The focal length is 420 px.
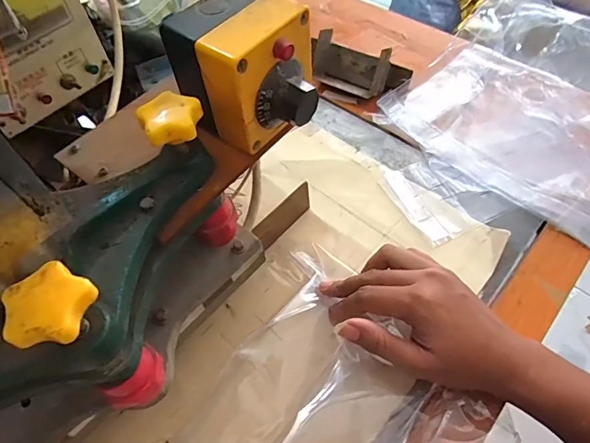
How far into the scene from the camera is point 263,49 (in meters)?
0.24

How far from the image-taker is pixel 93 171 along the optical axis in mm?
292

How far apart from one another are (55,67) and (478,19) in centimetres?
54.1

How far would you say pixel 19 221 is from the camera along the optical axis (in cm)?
17.6

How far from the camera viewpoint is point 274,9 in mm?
256

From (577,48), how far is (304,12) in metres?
0.44

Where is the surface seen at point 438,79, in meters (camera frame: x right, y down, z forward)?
(0.200, -0.198, 0.586)

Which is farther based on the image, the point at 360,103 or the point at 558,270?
the point at 360,103

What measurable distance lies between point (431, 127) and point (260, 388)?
356 millimetres

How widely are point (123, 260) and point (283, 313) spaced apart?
184mm

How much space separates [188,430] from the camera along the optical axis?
1.141ft

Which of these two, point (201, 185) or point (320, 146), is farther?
point (320, 146)

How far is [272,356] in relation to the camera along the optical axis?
381mm

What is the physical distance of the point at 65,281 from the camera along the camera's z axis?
0.597 ft

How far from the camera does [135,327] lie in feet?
0.81

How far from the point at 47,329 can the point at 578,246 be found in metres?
0.46

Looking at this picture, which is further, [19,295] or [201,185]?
[201,185]

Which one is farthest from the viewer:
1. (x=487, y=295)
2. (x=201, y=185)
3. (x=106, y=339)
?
(x=487, y=295)

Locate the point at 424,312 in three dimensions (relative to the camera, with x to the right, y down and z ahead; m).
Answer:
(0.098, 0.069, 0.318)

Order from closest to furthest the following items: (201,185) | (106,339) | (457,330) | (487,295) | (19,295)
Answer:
(19,295)
(106,339)
(201,185)
(457,330)
(487,295)

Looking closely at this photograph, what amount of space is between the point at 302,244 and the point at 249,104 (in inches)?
8.21

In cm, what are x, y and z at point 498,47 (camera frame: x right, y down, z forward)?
(27.9, -24.0, 58.0)

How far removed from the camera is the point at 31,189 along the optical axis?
6.77 inches
